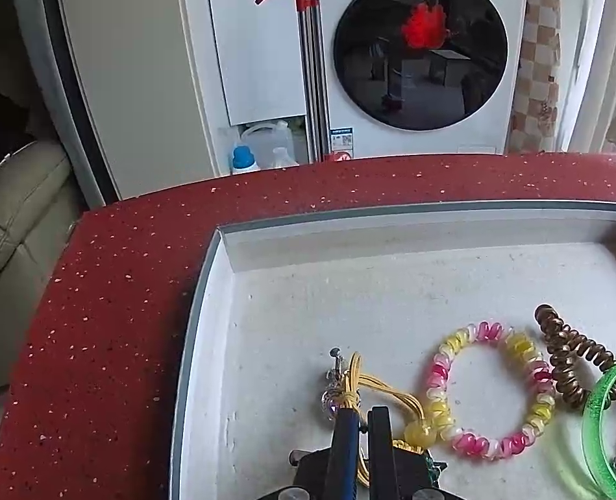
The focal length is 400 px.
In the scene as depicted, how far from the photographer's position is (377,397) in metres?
0.173

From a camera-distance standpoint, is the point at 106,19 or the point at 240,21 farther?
the point at 240,21

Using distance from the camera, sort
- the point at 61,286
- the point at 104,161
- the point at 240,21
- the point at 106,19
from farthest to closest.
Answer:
the point at 240,21, the point at 104,161, the point at 106,19, the point at 61,286

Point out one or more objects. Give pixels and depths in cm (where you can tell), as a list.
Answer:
- washing machine (420, 48): 98.7 cm
- brown spiral tie (570, 357)
- white tray (206, 340): 18.9 cm
- yellow cord bracelet (375, 386)
- pink-yellow spiral hair tie (492, 386)

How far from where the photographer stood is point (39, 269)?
2.280 ft

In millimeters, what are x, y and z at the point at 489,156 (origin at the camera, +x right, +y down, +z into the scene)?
(168, -94, 347)

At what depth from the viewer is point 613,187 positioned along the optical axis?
298 mm

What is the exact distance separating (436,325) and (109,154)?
882mm

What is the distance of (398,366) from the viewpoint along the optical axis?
185 mm

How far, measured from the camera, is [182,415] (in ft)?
0.477

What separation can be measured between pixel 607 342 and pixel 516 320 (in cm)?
5.8

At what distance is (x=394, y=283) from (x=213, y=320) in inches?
4.10

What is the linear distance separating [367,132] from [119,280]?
100.4cm

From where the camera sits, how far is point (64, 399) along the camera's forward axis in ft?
0.656

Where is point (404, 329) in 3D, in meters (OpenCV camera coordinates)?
(0.050, 0.041, 0.202)

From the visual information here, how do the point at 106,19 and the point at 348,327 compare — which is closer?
the point at 348,327

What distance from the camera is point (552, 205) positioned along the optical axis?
224 millimetres

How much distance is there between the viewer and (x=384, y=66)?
102.3 cm
